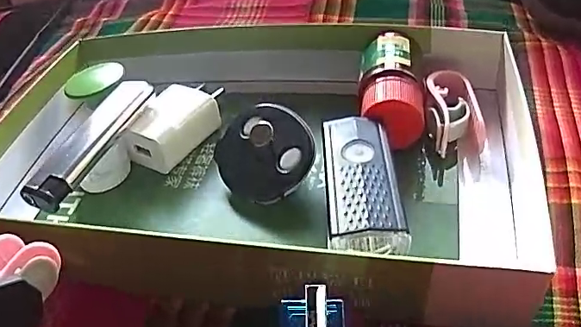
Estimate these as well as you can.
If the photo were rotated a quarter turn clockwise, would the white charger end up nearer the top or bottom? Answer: top
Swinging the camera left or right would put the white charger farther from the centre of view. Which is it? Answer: right
